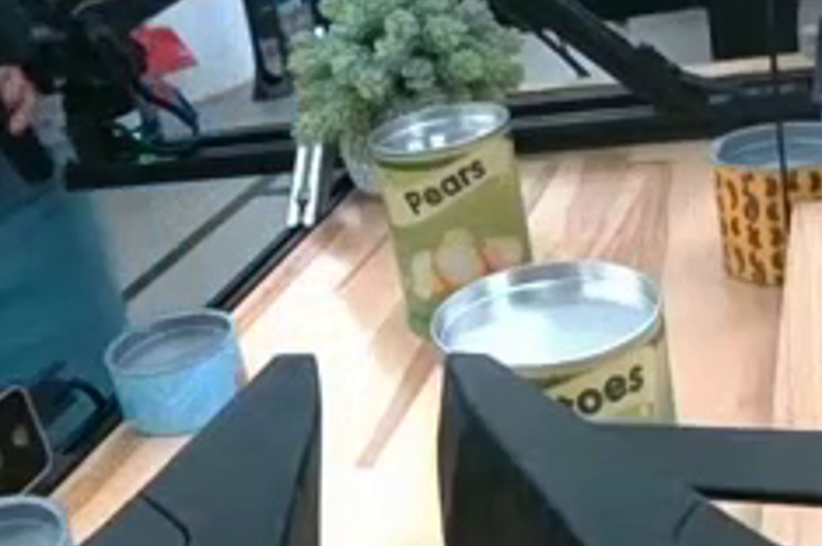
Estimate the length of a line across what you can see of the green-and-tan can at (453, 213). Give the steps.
Physical size ≈ 6.1 cm
Edges: (391, 227), (518, 199)
Size in the image = √((518 - 391)² + (227 - 199)²) = 130 px
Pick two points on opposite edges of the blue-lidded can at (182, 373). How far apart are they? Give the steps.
Physical size ≈ 6.1 cm
Edges: (116, 390), (238, 360)
Size in the image = √((238 - 116)² + (390 - 360)²) = 126 px
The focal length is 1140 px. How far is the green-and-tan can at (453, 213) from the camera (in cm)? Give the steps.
Depth = focal length · physical size / size in the image = 1140 · 6.1 / 130 = 53.5 cm
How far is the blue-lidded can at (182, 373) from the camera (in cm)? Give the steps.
Depth = focal length · physical size / size in the image = 1140 · 6.1 / 126 = 55.2 cm
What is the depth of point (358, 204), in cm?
75.0
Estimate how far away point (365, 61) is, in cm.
72.9
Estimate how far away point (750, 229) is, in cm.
53.1
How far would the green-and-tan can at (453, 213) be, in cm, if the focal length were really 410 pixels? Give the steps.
Depth = focal length · physical size / size in the image = 410 · 6.1 / 130 = 19.2 cm
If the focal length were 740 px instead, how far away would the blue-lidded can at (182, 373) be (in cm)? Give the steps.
Depth = focal length · physical size / size in the image = 740 · 6.1 / 126 = 35.8 cm
